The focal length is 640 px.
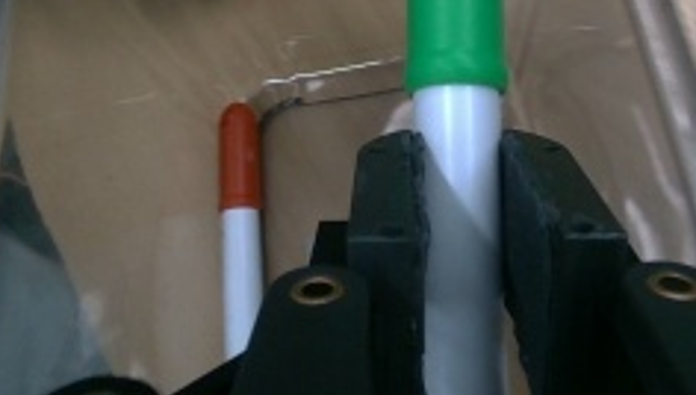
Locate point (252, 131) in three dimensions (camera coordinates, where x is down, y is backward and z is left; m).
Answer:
(-0.028, -0.271, 0.039)

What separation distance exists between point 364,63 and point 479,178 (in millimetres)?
195

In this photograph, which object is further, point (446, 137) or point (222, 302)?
point (222, 302)

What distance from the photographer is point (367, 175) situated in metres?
0.09

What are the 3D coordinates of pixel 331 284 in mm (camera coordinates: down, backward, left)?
(10, -73, 2)

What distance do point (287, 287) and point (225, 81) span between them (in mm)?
236

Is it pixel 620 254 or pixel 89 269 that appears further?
pixel 89 269

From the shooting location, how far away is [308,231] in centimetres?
26.7

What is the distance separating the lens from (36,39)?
0.17m

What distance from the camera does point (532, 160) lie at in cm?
9.0

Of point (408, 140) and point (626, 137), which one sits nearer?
point (408, 140)

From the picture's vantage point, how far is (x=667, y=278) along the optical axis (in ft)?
0.23

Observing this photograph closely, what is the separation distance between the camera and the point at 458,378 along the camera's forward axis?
9.3cm

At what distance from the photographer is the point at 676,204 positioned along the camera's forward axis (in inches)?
5.20

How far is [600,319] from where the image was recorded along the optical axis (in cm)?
7.5

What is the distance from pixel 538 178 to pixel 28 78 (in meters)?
0.14

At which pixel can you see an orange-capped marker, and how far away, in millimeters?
(240, 213), 257 millimeters

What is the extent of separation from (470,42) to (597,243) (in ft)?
0.15
